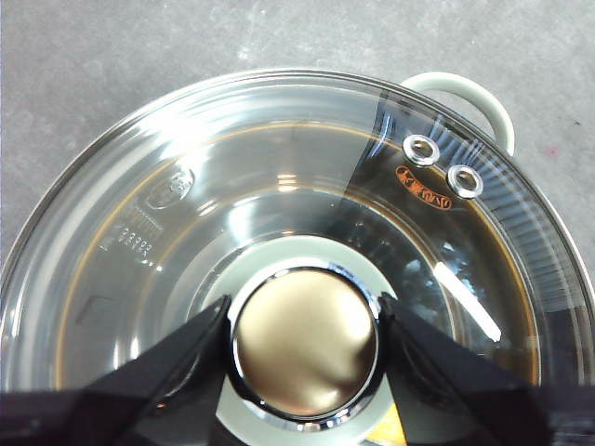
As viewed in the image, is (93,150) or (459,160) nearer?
(93,150)

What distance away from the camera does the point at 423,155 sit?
18.9cm

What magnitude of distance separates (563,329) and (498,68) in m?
0.27

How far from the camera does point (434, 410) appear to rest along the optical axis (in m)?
0.06

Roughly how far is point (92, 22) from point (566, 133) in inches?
16.20

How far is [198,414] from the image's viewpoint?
0.07m

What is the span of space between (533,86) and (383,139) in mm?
248

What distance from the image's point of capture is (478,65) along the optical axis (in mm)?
366

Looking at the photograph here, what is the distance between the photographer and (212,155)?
0.602 feet

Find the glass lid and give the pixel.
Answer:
(185, 185)

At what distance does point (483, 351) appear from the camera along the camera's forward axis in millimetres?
184

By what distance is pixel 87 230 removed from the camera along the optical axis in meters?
0.17

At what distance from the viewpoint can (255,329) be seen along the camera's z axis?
0.330 ft

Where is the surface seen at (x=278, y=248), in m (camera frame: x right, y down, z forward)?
(-0.007, 0.007, 0.120)

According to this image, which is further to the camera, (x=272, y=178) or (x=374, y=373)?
(x=272, y=178)

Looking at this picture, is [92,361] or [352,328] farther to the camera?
[92,361]

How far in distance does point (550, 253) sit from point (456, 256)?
39mm

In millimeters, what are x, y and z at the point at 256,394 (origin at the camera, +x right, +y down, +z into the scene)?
(-11, 39, 96)
